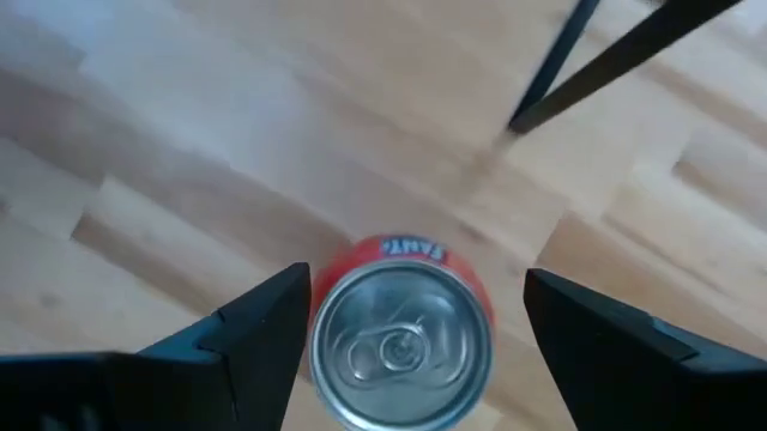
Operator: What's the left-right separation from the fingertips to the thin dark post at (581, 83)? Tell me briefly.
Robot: About 6.6 cm to the right.
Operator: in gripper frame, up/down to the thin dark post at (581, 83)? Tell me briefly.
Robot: Moving 5.1 cm up aligns it.
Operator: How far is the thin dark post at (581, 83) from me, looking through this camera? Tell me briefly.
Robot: 15.5 cm, roughly.
